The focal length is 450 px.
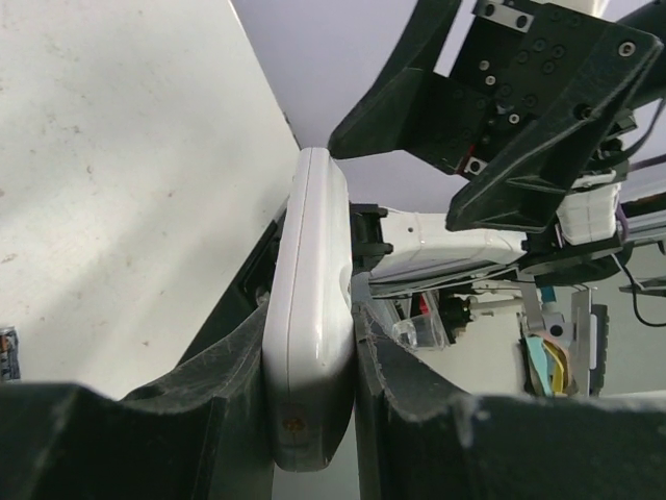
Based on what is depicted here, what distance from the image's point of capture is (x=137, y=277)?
0.389m

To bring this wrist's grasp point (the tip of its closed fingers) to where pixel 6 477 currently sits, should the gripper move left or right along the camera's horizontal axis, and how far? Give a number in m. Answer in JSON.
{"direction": "left", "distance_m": 0.017}

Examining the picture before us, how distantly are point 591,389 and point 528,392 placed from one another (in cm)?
212.3

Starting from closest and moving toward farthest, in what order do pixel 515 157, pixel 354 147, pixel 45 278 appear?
pixel 515 157 → pixel 354 147 → pixel 45 278

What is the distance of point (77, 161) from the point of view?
1.184 feet

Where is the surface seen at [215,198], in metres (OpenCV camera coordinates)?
(-0.134, -0.059, 0.517)

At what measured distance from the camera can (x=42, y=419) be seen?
1.28 inches

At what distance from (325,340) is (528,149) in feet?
0.485

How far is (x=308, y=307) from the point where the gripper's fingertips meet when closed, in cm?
4.4

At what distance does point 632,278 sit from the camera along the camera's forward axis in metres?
0.724

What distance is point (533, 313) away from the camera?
0.897 meters

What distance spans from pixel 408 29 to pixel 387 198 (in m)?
0.616

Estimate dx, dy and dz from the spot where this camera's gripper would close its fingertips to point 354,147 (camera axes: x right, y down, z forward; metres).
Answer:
(0.016, -0.073, 0.090)

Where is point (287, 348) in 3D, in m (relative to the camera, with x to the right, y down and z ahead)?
(-0.010, 0.021, 0.098)

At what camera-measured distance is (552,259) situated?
1.817ft

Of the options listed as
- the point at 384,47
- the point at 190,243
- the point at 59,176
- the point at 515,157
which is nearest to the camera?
the point at 515,157

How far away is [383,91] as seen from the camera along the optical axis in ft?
0.768

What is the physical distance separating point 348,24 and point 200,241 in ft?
1.453

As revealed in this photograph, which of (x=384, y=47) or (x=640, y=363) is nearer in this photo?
(x=384, y=47)

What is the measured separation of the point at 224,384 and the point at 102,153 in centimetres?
37.1

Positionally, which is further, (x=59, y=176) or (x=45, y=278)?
(x=59, y=176)

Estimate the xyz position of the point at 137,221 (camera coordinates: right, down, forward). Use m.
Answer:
(-0.175, -0.026, 0.404)

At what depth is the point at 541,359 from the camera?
259.9 centimetres

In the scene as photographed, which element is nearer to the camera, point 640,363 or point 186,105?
point 186,105

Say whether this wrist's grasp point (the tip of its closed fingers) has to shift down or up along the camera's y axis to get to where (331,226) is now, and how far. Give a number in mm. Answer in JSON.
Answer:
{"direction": "up", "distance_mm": 26}

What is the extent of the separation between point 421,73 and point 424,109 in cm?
2.6

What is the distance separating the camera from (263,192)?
0.621 meters
